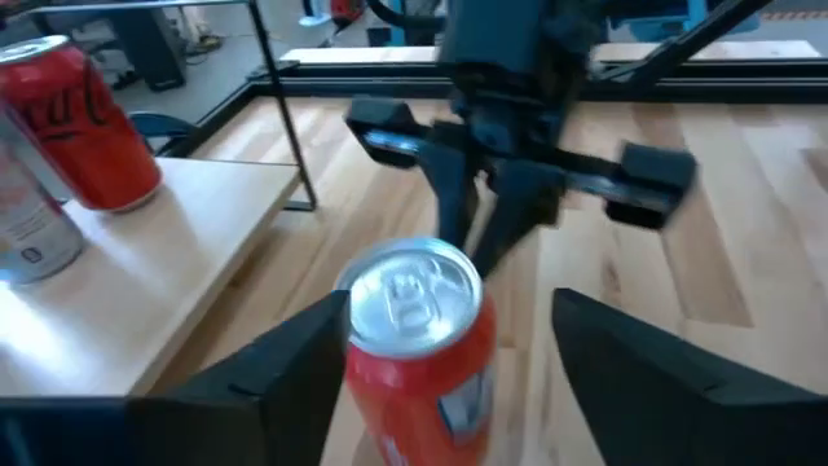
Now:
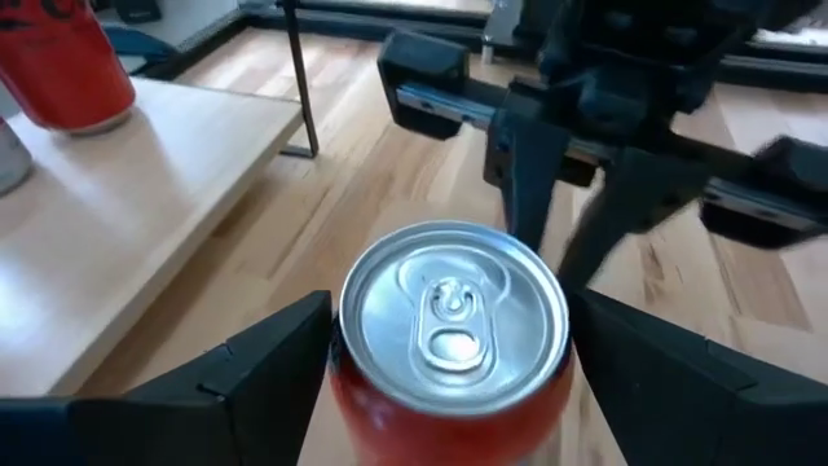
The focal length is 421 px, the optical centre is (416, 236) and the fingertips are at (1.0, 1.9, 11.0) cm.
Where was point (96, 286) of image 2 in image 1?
[136, 337]
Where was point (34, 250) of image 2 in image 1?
[88, 311]
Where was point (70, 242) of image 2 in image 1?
[115, 303]
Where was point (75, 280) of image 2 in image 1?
[120, 333]
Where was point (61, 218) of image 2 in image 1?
[107, 284]
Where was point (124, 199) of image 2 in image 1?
[156, 263]
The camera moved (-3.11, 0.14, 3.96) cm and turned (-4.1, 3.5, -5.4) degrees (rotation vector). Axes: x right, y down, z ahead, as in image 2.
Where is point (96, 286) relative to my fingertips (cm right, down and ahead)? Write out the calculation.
In image 1: (136, 337)
Lens distortion: small
With the camera's turn undone = (136, 337) rotated by (4.1, -3.5, 5.4) degrees = (94, 281)
Disparity in y = 281 − 286 = -5 px, too small to triangulate
Estimated depth ≈ 19.8 cm
Right of the camera ≈ -15.3 cm
Down from the camera ≈ 2.4 cm
Offset = (right, down, depth) − fingertips = (-15.3, 2.4, 19.8) − (1.0, 1.9, 11.0) = (-16.3, 0.5, 8.8) cm
If I closed now, would that point be between the fingertips? no
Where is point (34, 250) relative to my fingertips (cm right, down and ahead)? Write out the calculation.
In image 1: (88, 311)
Lens distortion: small
With the camera's turn undone = (88, 311) rotated by (4.1, -3.5, 5.4) degrees = (43, 250)
Disparity in x = 43 − 34 = 9 px, too small to triangulate
Estimated depth ≈ 21.3 cm
Right of the camera ≈ -19.6 cm
Down from the camera ≈ 0.7 cm
Offset = (right, down, depth) − fingertips = (-19.6, 0.7, 21.3) − (1.0, 1.9, 11.0) = (-20.6, -1.2, 10.3) cm
If I closed now, would that point be between the fingertips? no
